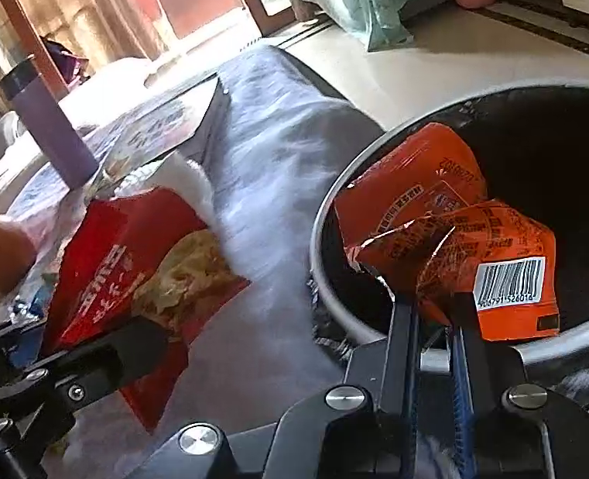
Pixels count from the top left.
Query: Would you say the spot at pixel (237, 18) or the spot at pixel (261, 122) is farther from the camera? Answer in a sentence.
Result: I'd go with the spot at pixel (237, 18).
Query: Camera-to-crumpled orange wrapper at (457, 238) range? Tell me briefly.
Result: Around 0.127 m.
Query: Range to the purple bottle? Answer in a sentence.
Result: The depth is 0.620 m.
